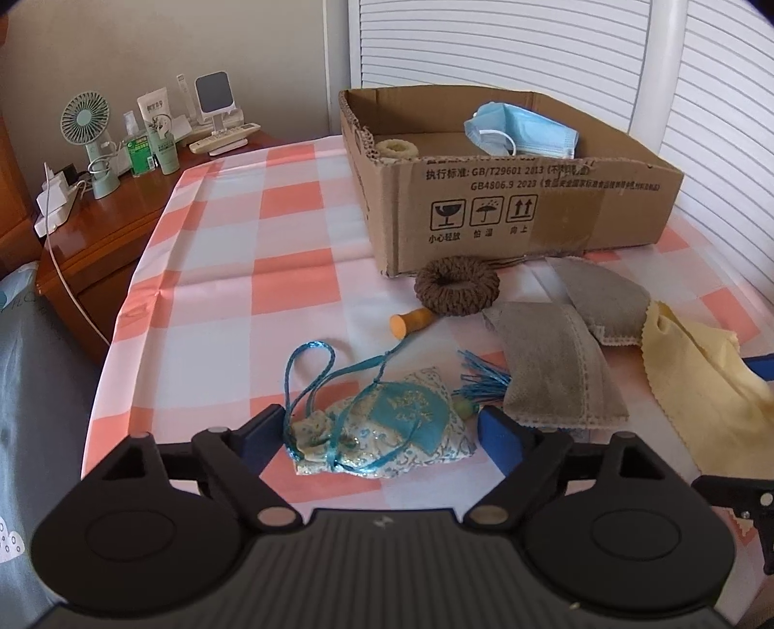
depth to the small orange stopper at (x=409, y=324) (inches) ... 7.4
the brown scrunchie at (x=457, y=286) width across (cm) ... 4.9
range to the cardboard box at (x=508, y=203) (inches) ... 7.6
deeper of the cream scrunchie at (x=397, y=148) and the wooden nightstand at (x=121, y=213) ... wooden nightstand
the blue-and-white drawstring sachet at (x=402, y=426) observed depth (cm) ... 13.1
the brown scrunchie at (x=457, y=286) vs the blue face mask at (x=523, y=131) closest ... brown scrunchie
